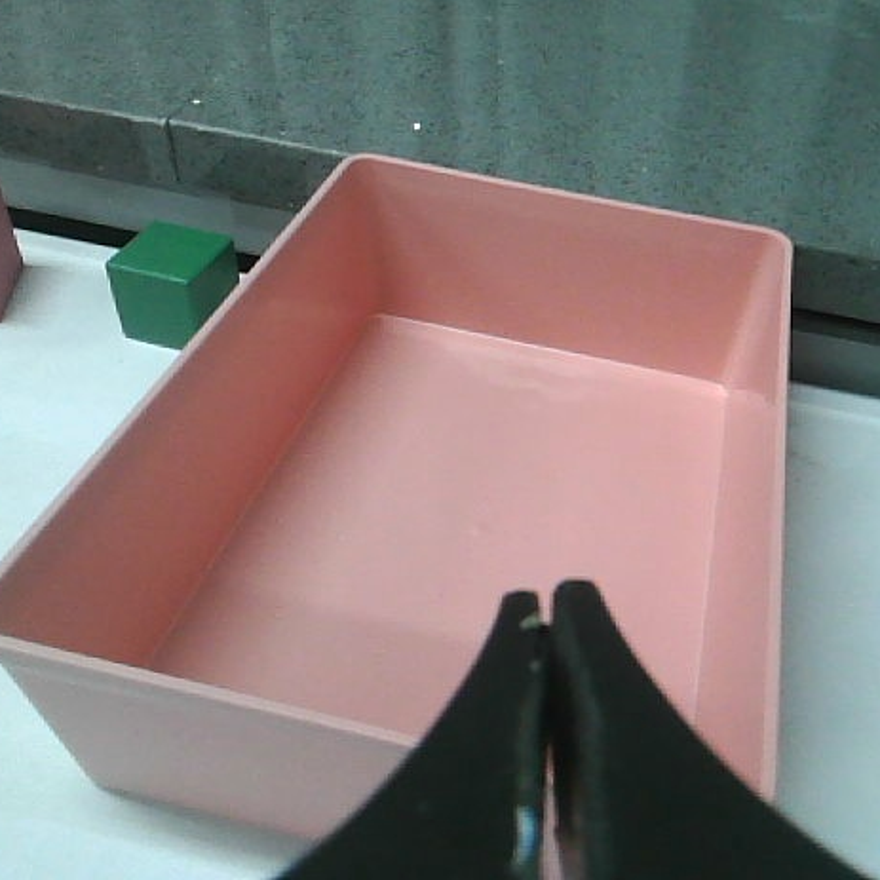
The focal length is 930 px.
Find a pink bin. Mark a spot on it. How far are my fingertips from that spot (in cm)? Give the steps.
Where the fingertips would meet: at (562, 656), depth ≈ 11.7 cm
Pink bin: at (189, 736), depth ≈ 28.1 cm
Ahead = object depth - fingertip depth = 28.1 - 11.7 = 16.4 cm
Right of the fingertips ≈ -11.1 cm
Down from the fingertips ≈ 6.8 cm
Straight-line distance = sqrt(ahead^2 + right^2 + down^2) = sqrt(16.4^2 + (-11.1)^2 + 6.8^2) = 20.9 cm
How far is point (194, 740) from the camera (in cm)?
28.2
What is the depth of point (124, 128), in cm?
53.0
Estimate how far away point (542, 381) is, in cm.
51.7
